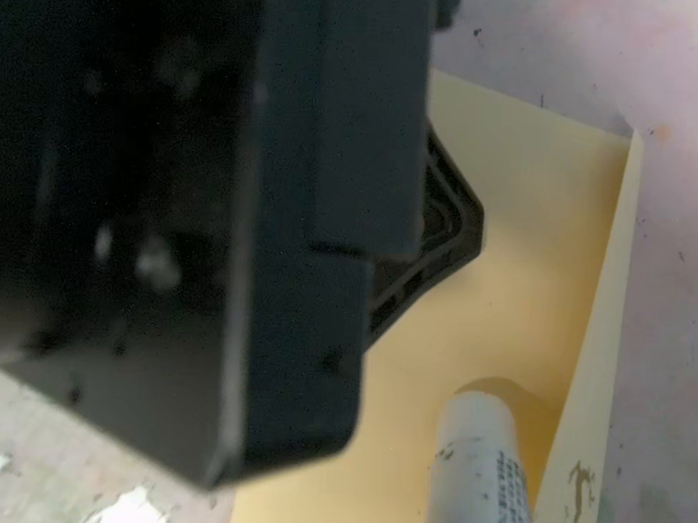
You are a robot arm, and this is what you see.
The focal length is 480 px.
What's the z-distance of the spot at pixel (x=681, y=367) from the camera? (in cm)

15 cm

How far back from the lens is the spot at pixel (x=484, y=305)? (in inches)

6 in

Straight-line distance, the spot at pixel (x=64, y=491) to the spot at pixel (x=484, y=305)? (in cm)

12 cm

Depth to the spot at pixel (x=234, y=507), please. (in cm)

14 cm

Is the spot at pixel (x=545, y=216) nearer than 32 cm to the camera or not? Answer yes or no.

yes

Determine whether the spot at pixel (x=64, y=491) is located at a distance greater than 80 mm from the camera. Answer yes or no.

yes

